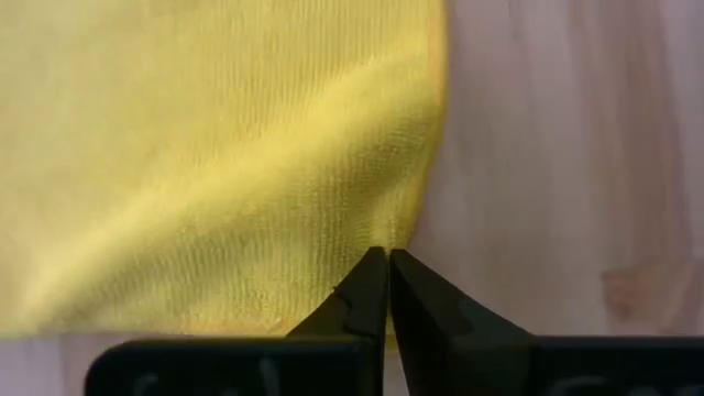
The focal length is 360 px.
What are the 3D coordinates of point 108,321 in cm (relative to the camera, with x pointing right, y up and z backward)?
(-7.5, -3.6, -10.7)

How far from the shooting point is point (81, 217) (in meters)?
0.108

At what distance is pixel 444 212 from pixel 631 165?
2.60 inches

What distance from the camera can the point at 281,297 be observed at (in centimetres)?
10.7

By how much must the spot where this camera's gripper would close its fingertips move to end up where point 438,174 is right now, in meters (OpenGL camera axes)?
(0.017, 0.028, -0.006)

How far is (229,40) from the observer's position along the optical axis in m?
0.111

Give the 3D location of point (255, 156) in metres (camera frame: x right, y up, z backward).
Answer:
(-0.030, 0.014, -0.108)

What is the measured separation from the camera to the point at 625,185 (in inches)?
4.64

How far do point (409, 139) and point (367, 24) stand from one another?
1.53 inches

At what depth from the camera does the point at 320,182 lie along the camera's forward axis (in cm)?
10.4

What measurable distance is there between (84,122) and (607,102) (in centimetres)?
16.9

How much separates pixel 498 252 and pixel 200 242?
0.304 ft

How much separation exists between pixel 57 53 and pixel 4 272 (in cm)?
6.8

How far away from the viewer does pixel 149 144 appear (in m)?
0.109

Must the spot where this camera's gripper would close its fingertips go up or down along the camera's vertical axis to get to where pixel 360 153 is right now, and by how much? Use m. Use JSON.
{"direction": "up", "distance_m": 0.033}

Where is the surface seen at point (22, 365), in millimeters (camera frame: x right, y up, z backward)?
(-101, -50, -107)

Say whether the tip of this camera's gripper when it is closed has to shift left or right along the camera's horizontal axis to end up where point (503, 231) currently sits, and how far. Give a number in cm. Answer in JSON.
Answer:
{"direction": "right", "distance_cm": 3.8}

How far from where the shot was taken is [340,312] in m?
0.066

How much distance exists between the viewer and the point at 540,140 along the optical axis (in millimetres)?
117

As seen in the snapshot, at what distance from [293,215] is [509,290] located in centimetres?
7.4

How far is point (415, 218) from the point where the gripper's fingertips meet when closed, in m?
0.017

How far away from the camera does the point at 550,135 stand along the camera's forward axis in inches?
4.61
